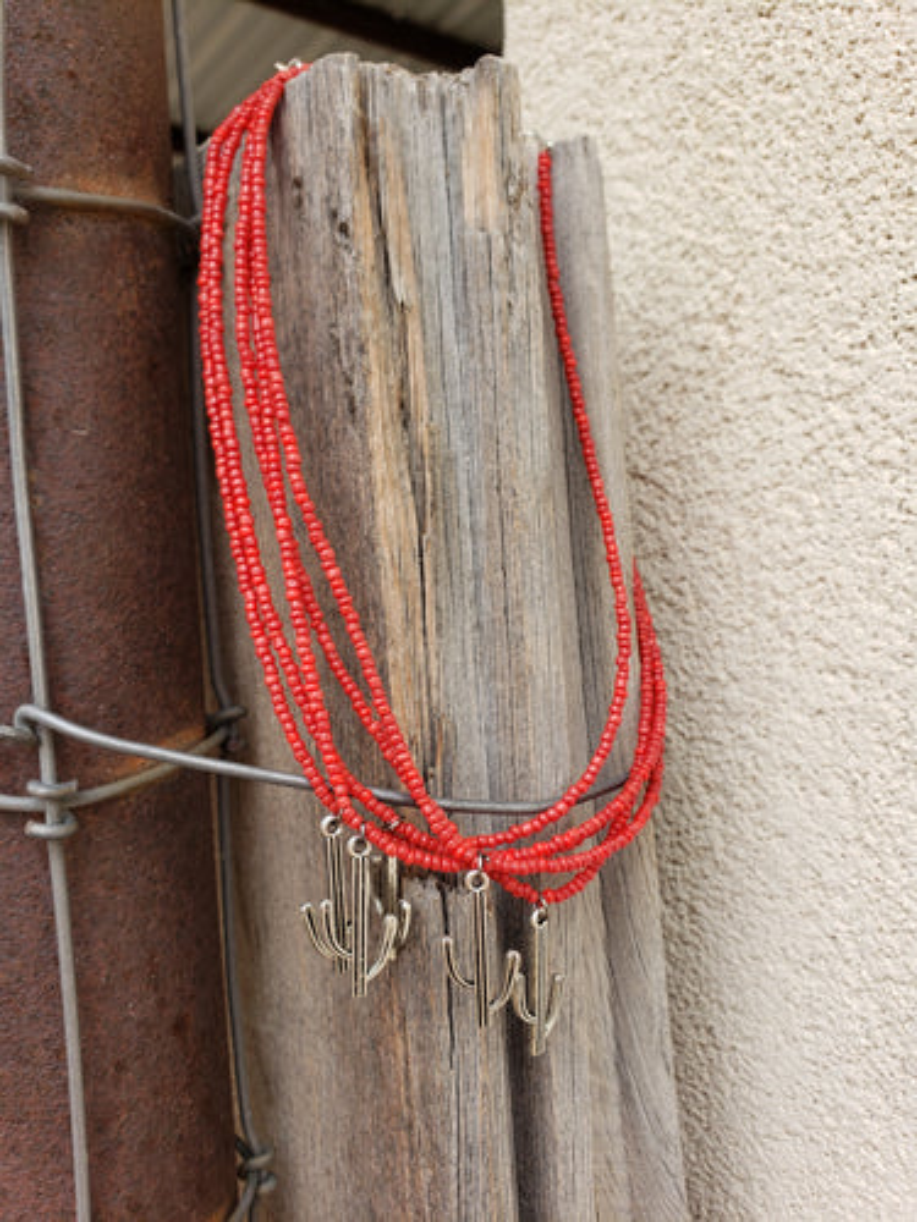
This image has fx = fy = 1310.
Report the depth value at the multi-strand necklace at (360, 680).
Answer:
26.5cm
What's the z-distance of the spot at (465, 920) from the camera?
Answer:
25.8cm
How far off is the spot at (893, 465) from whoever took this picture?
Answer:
26.6cm
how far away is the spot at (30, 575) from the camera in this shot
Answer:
25.6cm
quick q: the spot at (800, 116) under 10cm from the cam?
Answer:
no
